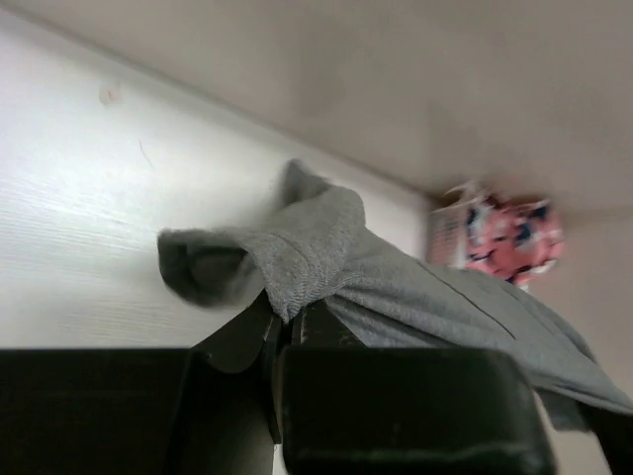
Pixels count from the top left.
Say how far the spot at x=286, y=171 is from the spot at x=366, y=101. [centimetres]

17.2 centimetres.

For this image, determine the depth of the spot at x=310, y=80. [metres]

0.461 metres.

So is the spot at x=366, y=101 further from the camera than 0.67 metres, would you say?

No.

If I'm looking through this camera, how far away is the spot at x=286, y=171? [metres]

0.606 metres.

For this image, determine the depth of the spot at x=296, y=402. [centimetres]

3.2 centimetres.

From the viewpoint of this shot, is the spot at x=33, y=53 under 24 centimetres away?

No.

